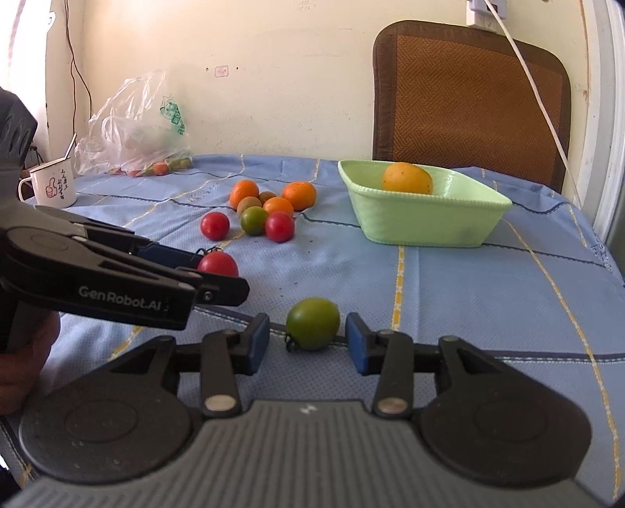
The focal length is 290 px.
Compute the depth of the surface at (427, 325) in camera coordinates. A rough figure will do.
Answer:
roughly 7 inches
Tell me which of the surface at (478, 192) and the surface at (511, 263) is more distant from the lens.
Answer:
the surface at (478, 192)
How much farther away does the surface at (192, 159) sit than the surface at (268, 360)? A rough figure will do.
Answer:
roughly 18 inches
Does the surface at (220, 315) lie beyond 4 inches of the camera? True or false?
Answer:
true
